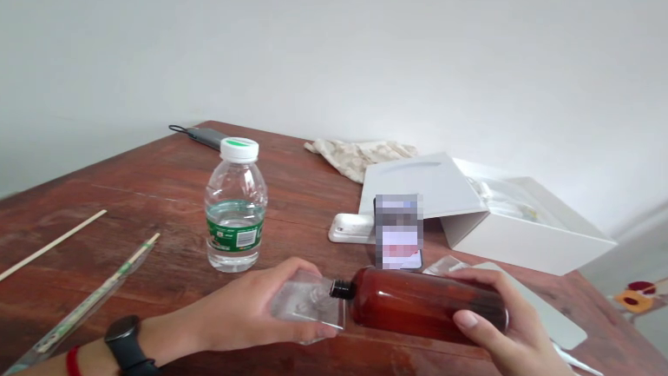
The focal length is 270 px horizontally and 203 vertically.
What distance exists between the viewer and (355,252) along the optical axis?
0.426 meters

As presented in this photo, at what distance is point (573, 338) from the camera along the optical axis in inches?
13.04

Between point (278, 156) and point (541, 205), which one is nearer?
point (541, 205)

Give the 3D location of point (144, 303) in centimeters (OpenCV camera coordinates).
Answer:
(-20.6, 16.6, 27.3)

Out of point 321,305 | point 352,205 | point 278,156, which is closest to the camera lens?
point 321,305

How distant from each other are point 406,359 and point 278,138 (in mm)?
806

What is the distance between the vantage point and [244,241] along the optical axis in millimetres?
298

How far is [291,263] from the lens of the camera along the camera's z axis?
0.271 meters

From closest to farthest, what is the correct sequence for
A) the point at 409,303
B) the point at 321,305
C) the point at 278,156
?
the point at 409,303 → the point at 321,305 → the point at 278,156

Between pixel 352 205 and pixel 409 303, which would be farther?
pixel 352 205

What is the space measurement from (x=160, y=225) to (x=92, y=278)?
12.4 cm

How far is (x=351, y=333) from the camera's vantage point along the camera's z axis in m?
0.291

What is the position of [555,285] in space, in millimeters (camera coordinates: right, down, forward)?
(384, 225, 458)

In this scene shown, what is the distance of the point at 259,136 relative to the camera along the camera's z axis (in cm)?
87.7

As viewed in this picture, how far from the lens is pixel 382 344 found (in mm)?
285

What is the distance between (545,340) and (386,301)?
0.430 feet

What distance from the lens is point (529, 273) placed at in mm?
478

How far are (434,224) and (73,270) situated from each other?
0.582 m

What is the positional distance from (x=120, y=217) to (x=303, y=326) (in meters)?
0.350

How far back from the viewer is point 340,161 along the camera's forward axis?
0.743m

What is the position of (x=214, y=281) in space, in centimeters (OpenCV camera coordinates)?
(-14.9, 15.4, 31.8)

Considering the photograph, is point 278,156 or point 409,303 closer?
point 409,303

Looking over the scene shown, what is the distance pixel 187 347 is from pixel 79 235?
269 millimetres
